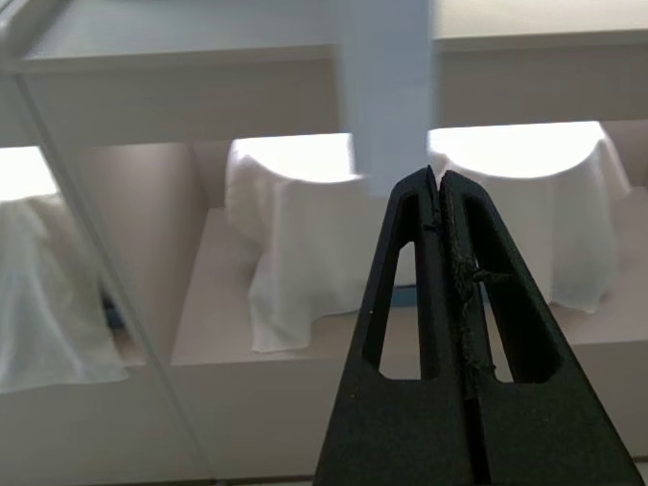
Depth reading at the point at 311,428?
A: 64.0 cm B: 104.8 cm
B
In this picture, how far from the camera is the point at 614,194?
A: 86.4 cm B: 42.4 cm
A
Let me check the distance from the point at 91,411 to the point at 145,431.
A: 9.5 cm B: 5.5 cm
A
